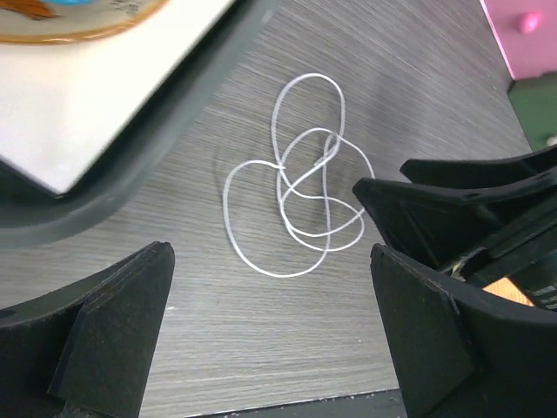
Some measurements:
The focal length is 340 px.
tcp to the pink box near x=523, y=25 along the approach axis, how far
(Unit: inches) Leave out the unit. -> 11.6
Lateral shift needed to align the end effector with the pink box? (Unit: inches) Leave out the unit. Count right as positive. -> +10.4
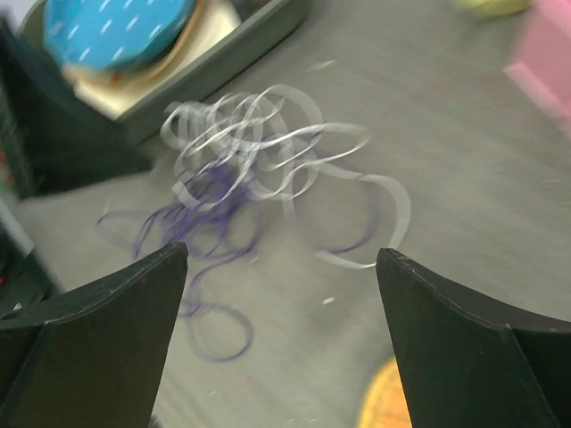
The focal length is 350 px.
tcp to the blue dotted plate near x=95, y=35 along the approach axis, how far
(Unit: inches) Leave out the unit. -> 12.7
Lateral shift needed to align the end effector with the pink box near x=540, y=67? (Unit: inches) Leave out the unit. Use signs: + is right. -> +7.7
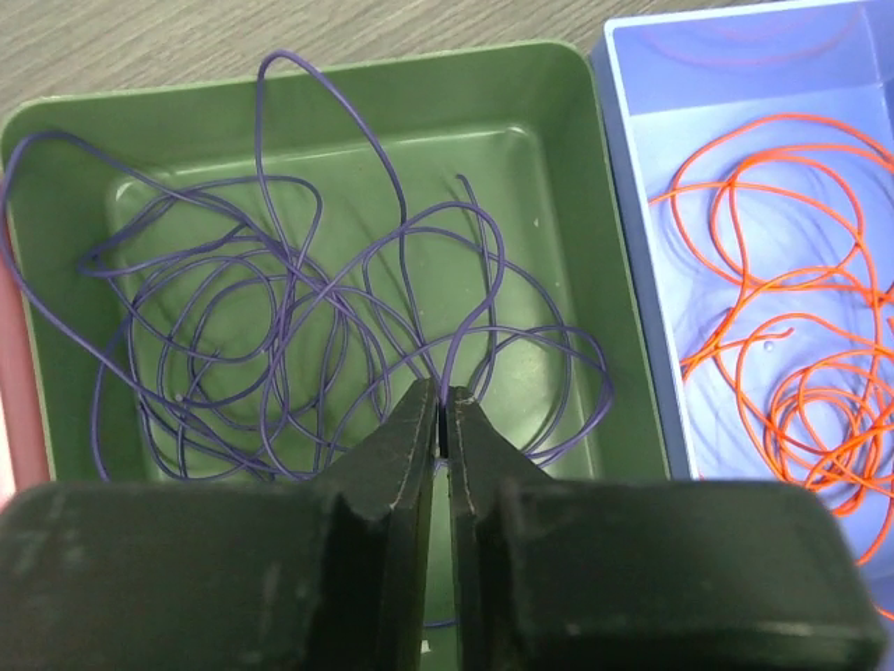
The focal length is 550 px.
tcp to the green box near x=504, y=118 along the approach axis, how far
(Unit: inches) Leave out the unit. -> 5.0
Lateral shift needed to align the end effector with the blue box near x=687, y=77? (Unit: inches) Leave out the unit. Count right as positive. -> +3.6
